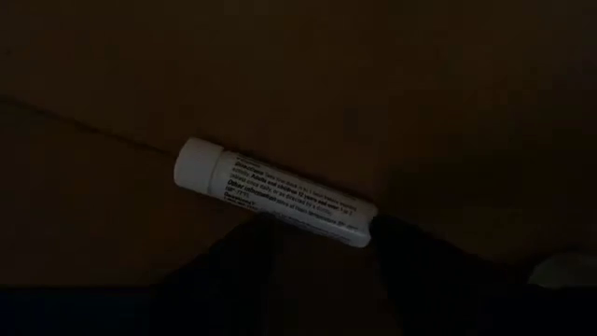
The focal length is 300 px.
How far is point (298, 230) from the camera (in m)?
0.108
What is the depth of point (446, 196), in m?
0.103
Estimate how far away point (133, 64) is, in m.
0.100
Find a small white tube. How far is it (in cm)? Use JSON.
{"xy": [271, 195], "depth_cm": 10.3}
